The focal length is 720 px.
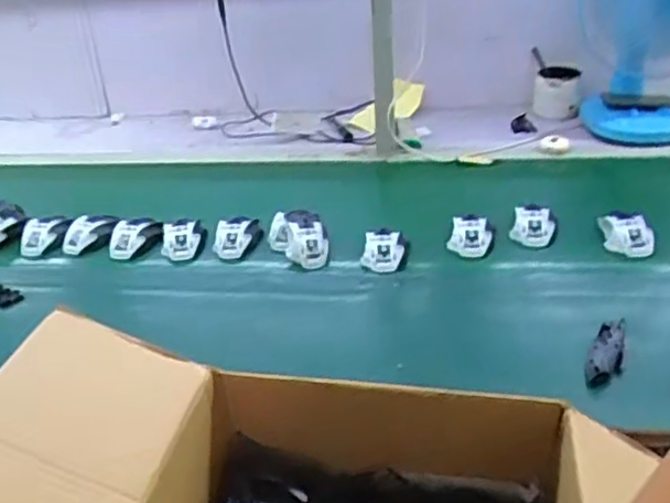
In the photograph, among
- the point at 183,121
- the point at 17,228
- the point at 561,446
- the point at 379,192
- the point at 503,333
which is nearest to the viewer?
the point at 561,446

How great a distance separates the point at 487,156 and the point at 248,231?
58.1 cm

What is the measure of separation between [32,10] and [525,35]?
1.17 meters

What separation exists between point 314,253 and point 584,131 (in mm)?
744

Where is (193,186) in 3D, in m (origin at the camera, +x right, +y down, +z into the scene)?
(-0.294, -0.134, 1.469)

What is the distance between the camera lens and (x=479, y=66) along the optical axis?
1706 mm

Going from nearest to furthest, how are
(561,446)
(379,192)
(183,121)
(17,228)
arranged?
1. (561,446)
2. (17,228)
3. (379,192)
4. (183,121)

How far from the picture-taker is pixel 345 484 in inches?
29.76

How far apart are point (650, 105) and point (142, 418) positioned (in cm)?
132.6

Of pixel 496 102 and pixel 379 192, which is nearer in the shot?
pixel 379 192

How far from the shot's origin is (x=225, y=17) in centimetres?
162.8

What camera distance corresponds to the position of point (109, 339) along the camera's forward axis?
2.419 ft

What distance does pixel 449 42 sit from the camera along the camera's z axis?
5.439 ft

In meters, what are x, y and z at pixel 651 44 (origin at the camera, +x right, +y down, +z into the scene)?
(0.642, -0.420, 1.478)

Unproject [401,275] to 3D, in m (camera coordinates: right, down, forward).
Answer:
(0.102, 0.036, 1.107)

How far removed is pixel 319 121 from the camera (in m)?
1.68

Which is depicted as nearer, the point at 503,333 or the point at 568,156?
the point at 503,333

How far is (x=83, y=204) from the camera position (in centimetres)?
150.7

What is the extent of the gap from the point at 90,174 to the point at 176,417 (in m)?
0.95

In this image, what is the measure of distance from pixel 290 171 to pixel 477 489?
873 millimetres

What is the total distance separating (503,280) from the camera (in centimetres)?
111.0

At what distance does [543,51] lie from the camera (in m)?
1.70

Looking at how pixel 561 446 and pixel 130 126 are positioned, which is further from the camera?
pixel 130 126
